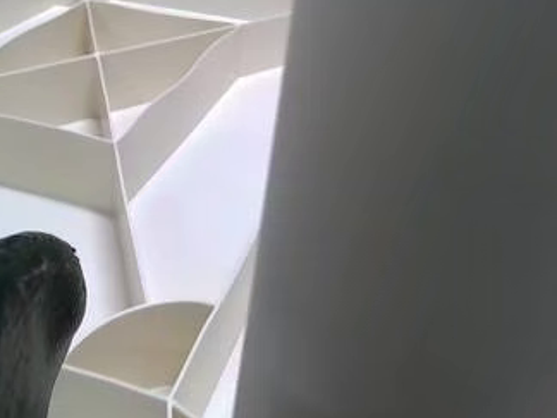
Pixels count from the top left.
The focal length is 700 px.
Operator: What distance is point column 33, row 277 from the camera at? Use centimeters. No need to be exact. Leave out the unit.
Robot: 8
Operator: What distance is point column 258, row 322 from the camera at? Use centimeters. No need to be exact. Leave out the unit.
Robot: 7
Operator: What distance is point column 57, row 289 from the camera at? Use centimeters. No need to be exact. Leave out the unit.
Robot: 8
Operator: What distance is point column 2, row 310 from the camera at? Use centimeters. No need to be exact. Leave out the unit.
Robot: 7
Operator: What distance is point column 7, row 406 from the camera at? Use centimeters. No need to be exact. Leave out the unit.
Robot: 7
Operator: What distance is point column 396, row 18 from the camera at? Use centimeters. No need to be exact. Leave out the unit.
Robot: 5
